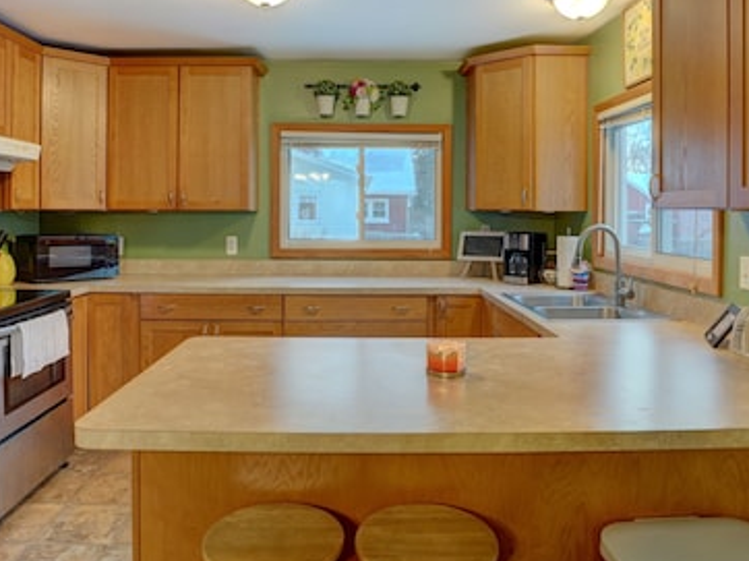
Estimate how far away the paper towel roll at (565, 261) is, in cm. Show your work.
Opposite edges: (567, 235), (566, 288)
True size ≈ 29.5 cm
Size in pixels = √((567 − 566)² + (288 − 235)²) = 53 px
Focal length ≈ 600 px
Depth = focal length × true size ÷ size in pixels = 600 × 29.5 ÷ 53 = 334.0 cm
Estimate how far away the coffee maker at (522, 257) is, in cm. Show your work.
Opposite edges: (525, 231), (525, 284)
True size ≈ 30.6 cm
Size in pixels = 284 − 231 = 53 px
Depth = focal length × true size ÷ size in pixels = 600 × 30.6 ÷ 53 = 346.4 cm
